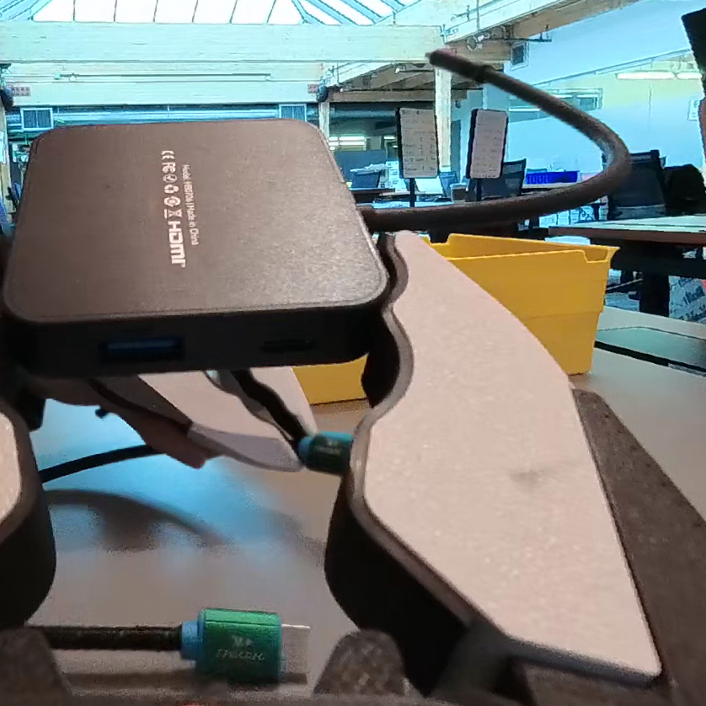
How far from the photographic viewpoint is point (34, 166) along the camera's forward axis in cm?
11.7

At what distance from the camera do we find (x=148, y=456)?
0.399m

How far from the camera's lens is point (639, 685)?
0.227 ft

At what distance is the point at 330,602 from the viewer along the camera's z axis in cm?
27.7

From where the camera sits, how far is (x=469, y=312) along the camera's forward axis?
110mm

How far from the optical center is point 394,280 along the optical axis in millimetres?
118
